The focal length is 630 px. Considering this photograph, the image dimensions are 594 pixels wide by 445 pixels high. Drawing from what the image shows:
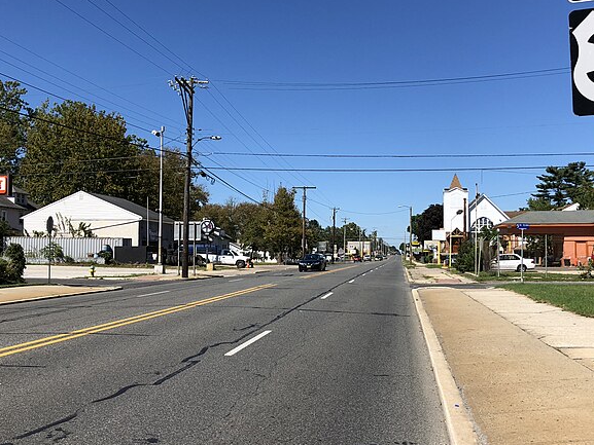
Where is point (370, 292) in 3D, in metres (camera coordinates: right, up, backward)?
(2.92, -2.80, -25.10)

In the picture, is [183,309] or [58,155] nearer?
[183,309]

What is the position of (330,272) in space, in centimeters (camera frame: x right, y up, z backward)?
(255, -379, -4712)

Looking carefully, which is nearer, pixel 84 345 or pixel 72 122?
pixel 84 345

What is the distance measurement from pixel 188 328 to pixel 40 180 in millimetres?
70765

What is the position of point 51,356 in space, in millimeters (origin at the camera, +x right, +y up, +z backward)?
(-3648, -1995, -9463)

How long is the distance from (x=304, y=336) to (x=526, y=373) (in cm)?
492

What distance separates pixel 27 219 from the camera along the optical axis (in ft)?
211

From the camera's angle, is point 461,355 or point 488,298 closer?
point 461,355

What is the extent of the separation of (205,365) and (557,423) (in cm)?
492

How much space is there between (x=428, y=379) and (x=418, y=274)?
37.2m

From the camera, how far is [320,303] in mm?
19104

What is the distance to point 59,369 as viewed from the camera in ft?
27.9

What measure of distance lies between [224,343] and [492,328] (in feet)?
18.1

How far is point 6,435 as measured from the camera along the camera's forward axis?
5.67 metres

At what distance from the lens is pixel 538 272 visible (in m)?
41.5

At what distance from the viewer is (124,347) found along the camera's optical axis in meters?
10.3

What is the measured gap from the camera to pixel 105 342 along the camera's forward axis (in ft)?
35.4

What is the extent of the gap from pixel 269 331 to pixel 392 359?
335cm

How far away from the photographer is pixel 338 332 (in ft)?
42.0

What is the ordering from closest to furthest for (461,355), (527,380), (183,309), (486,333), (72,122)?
1. (527,380)
2. (461,355)
3. (486,333)
4. (183,309)
5. (72,122)

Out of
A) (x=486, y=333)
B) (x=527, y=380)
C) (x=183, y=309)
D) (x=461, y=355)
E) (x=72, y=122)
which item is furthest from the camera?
(x=72, y=122)

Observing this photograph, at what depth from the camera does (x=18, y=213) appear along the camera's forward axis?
7001 centimetres
